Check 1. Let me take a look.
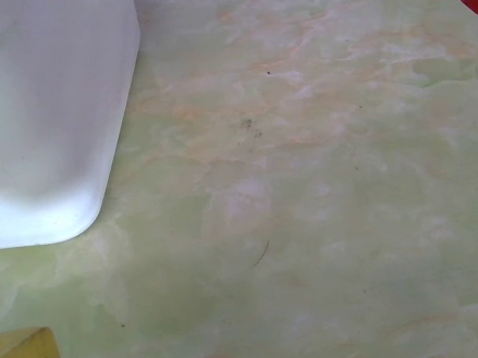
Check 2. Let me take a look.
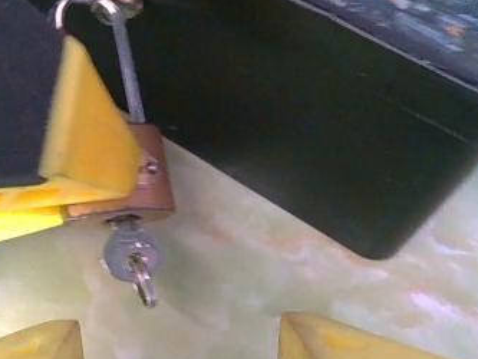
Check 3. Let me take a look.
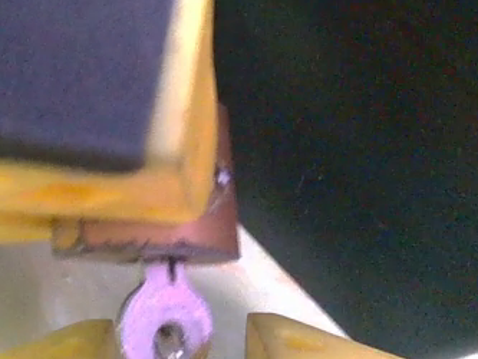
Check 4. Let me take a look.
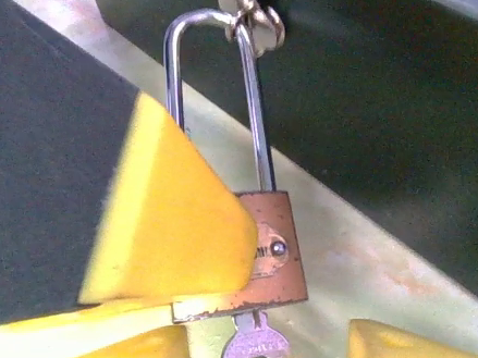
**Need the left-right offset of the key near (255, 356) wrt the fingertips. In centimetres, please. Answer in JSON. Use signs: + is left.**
{"left_cm": 0.3}

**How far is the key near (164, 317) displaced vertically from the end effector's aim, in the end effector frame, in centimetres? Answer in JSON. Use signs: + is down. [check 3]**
{"down_cm": -1.2}

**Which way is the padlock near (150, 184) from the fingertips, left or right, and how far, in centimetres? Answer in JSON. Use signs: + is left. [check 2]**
{"left_cm": 0.7}

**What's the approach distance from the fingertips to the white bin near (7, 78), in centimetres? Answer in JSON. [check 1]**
{"answer_cm": 6.0}

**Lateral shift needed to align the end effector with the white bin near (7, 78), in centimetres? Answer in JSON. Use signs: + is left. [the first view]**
{"left_cm": 7.9}

